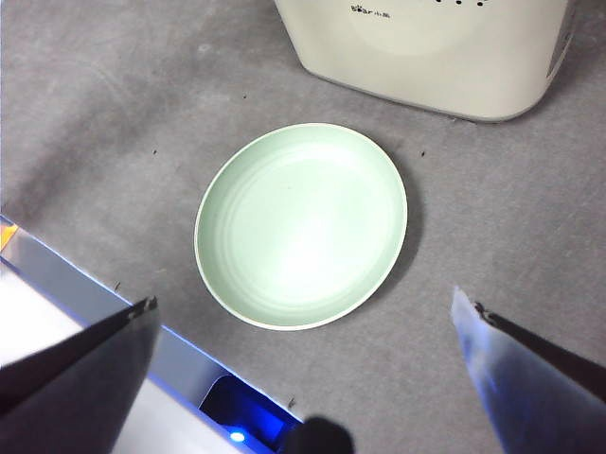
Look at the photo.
Question: Along the approach vector, what's the offset from the TCP to the plate seen at (x=301, y=226)? A rough figure will do. Tell me briefly.
Answer: 25 centimetres from the fingertips.

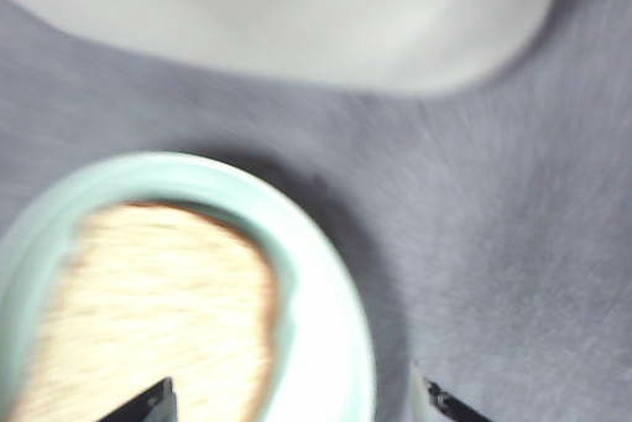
Question: Along the approach vector, what's the offset from the TCP to the plate seen at (x=330, y=335)? A rough figure will do. Tell me briefly.
Answer: 10 centimetres from the fingertips.

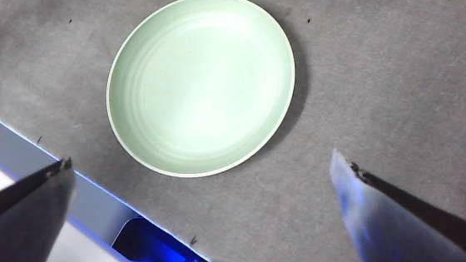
Question: Along the approach vector, what's the offset from the TCP to the plate seen at (x=201, y=83)? A rough figure will do. Tell me briefly.
Answer: 25 centimetres from the fingertips.

